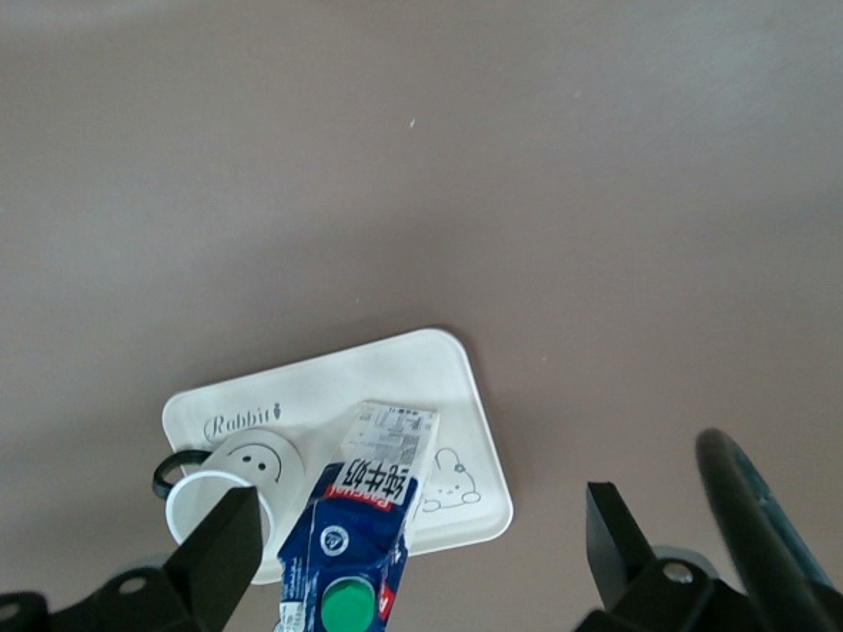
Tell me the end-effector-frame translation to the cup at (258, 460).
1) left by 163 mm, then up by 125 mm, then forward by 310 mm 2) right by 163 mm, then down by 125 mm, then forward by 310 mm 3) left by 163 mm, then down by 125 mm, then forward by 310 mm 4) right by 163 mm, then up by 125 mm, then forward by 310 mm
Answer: 3
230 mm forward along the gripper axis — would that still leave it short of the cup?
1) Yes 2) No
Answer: 1
